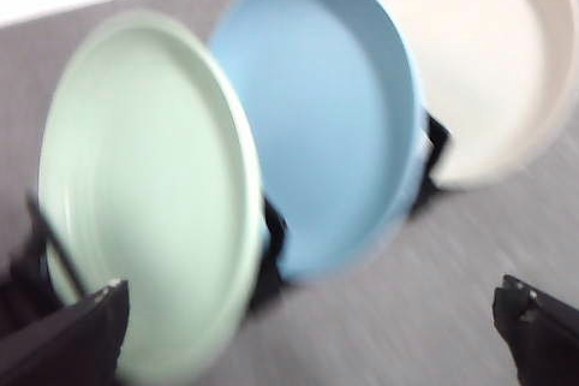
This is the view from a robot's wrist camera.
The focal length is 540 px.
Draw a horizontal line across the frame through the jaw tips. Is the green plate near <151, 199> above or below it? above
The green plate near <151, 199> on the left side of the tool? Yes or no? yes
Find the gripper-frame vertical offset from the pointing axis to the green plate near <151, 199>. 2.4 inches down
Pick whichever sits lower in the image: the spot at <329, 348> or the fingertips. the spot at <329, 348>
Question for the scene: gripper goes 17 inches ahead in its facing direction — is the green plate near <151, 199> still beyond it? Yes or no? no
